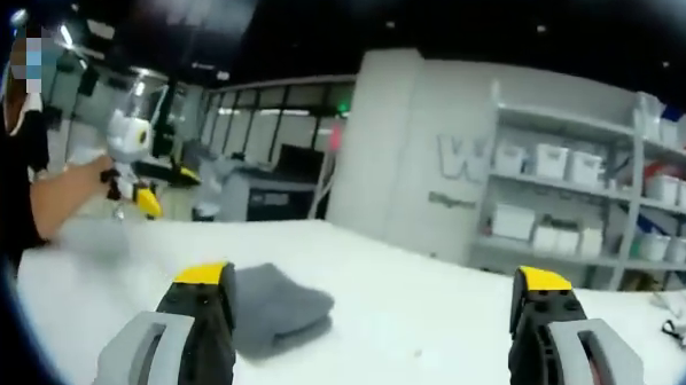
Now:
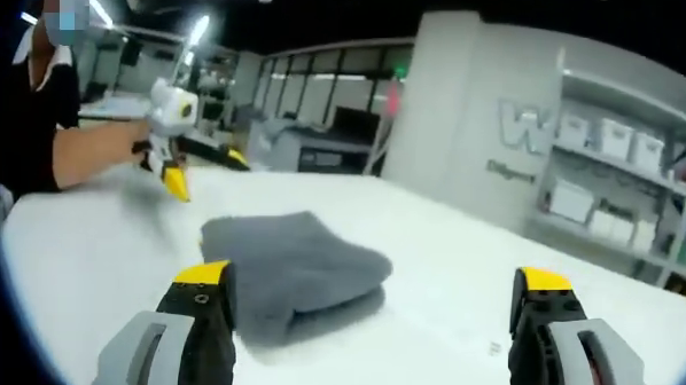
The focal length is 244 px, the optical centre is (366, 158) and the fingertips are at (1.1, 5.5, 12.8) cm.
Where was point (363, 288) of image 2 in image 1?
[314, 315]
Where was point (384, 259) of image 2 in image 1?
[328, 294]
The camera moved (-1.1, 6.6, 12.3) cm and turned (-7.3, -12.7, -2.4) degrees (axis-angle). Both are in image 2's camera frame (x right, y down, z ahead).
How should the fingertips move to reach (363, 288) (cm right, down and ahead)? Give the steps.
Same point in image 1: (314, 315)
Lens distortion: too large to triangulate
Estimated depth ~ 22.1 cm
Right of the camera ~ -0.4 cm
Down from the camera ~ 13.1 cm
From the fingertips = (right, down, depth) - fingertips = (-0.4, 13.1, 22.1) - (1.1, 5.5, 12.8) = (-1.5, 7.6, 9.3) cm
Between the fingers? no
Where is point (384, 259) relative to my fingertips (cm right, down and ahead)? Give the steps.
Same point in image 1: (328, 294)
Lens distortion: too large to triangulate
Estimated depth ~ 26.3 cm
Right of the camera ~ 2.1 cm
Down from the camera ~ 11.7 cm
From the fingertips = (right, down, depth) - fingertips = (2.1, 11.7, 26.3) - (1.1, 5.5, 12.8) = (1.0, 6.2, 13.5) cm
Between the fingers? no
